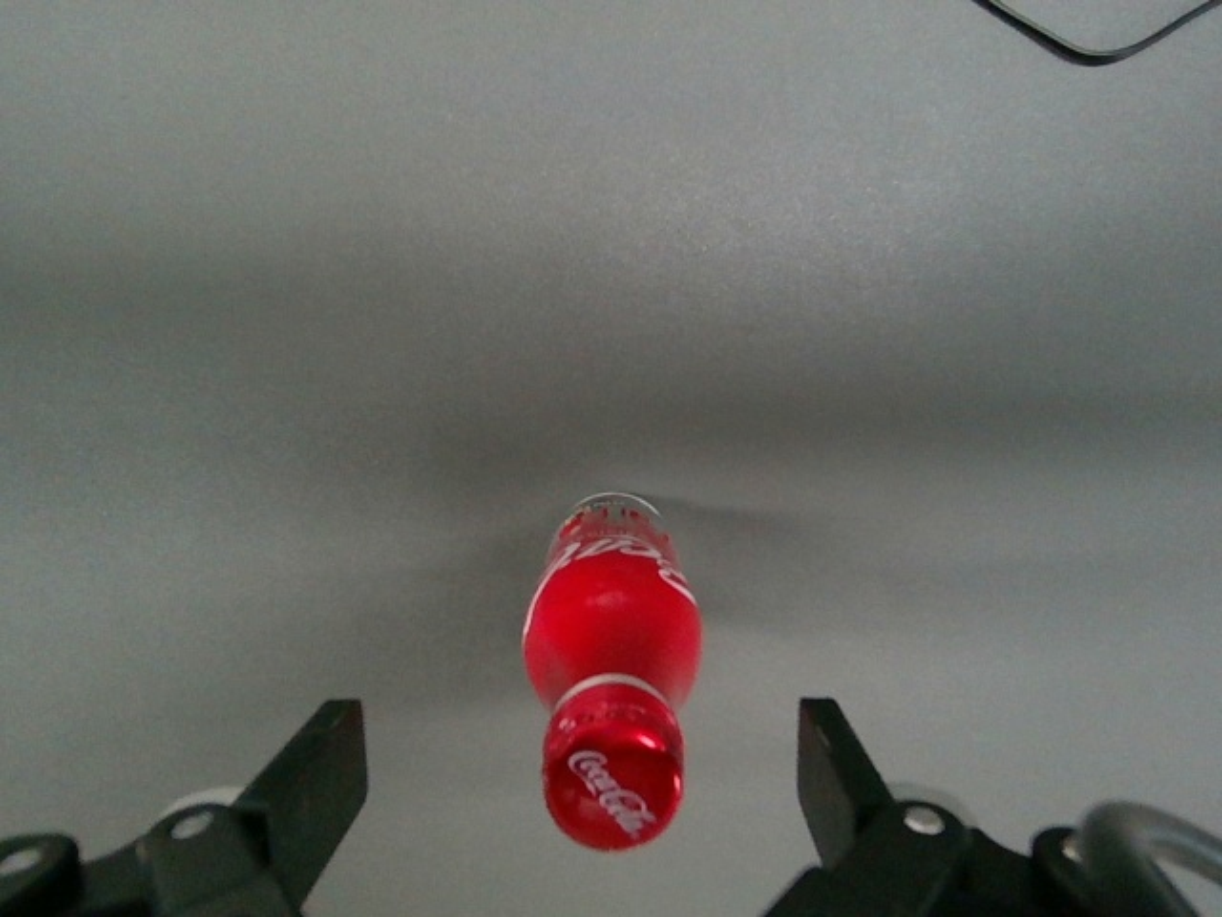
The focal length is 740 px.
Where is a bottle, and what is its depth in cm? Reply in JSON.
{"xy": [613, 619], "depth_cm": 17.5}
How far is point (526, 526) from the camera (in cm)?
30.9
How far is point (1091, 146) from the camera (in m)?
0.299
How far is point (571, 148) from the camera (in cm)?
29.3
